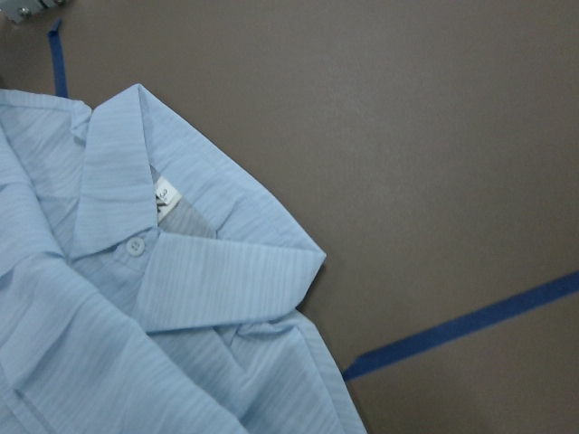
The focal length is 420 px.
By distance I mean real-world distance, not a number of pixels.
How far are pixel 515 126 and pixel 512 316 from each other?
0.119 meters

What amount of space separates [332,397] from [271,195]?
123 millimetres

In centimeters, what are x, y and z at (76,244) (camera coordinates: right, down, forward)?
(-14.4, 1.9, 28.2)

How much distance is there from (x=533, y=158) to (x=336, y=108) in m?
0.126

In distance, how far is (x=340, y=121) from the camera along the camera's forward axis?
11.15 inches

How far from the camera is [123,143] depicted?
0.991 ft

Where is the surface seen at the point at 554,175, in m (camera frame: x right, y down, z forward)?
(0.154, -0.023, 0.244)

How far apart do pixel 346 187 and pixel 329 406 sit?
0.127 metres

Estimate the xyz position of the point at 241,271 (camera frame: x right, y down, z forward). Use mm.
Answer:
(-30, 34, 250)

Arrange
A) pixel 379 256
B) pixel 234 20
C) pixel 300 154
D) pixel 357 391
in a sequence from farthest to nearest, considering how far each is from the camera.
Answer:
pixel 234 20
pixel 300 154
pixel 379 256
pixel 357 391

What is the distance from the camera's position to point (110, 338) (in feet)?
0.801

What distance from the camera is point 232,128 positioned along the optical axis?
0.972ft

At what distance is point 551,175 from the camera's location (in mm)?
244

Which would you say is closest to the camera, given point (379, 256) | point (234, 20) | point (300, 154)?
point (379, 256)

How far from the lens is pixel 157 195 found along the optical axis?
0.286 metres

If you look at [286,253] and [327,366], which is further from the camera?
[286,253]

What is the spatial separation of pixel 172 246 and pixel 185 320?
0.050 metres

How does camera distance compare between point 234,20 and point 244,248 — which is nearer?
point 244,248

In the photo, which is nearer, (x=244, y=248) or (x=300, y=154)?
(x=244, y=248)

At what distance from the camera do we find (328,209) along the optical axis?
0.854ft

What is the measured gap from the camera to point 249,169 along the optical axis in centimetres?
28.1

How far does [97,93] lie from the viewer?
13.02 inches

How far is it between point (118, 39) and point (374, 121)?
229mm
